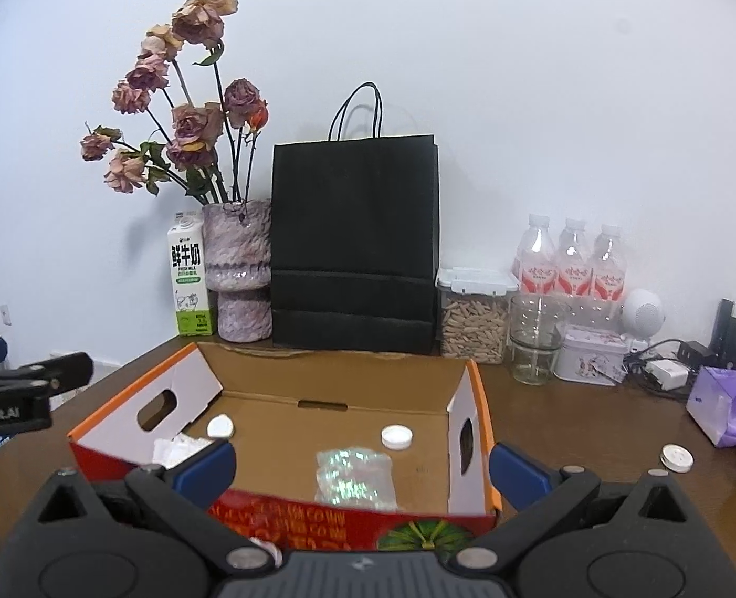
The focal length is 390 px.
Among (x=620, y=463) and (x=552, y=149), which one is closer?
(x=620, y=463)

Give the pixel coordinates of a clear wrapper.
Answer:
(355, 476)

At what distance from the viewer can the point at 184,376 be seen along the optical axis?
40.5 centimetres

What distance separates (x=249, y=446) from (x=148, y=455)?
10.5cm

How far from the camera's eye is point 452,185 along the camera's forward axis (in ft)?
2.026

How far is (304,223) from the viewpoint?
58.2 centimetres

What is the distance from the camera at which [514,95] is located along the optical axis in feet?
1.808

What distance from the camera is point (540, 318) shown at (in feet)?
1.715

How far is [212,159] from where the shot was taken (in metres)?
0.533

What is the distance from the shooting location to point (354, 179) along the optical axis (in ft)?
1.800

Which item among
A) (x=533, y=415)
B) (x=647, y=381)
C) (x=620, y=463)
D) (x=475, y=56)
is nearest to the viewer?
(x=620, y=463)

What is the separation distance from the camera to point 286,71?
2.071 ft

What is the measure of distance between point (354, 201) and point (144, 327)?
651 millimetres

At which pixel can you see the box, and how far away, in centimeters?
[342, 387], 43.4 centimeters

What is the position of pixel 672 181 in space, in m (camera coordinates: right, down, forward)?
(0.523, -0.227, 0.505)

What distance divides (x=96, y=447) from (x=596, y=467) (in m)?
0.468

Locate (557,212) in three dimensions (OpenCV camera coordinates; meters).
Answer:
(0.310, -0.151, 0.581)

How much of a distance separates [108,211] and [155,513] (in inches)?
39.68

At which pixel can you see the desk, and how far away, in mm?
(574, 423), 395 mm

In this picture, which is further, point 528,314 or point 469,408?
point 528,314
